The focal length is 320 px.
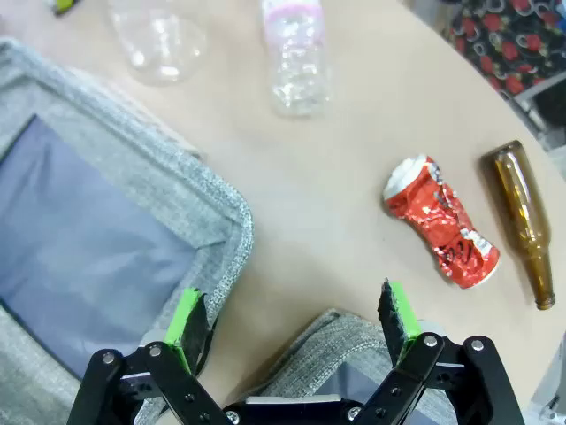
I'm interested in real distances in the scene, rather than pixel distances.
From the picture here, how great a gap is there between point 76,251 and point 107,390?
0.202 m

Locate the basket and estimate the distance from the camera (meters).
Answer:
[318, 355], 0.196 meters

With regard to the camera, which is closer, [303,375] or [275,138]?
[303,375]

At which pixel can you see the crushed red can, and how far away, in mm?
[439, 222], 248 mm

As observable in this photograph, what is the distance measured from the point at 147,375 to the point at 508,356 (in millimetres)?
389

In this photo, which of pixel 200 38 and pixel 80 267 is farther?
pixel 200 38

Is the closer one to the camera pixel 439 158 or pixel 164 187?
pixel 164 187

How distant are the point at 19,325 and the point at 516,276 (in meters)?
0.515

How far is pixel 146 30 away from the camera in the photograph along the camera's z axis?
0.868ft

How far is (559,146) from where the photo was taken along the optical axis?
1.138 metres

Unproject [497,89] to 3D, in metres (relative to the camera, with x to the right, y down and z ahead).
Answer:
(0.607, -0.367, 0.724)

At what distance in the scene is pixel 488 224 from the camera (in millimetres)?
299

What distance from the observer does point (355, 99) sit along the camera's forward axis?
0.944 feet

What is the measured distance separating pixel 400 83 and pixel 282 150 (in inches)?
5.75

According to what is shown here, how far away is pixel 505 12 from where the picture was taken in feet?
1.758

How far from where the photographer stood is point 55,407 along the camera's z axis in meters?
0.174

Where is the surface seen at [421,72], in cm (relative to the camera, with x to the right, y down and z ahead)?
(14.9, -15.9, 30.3)

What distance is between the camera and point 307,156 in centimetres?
27.6

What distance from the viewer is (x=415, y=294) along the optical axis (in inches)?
11.02
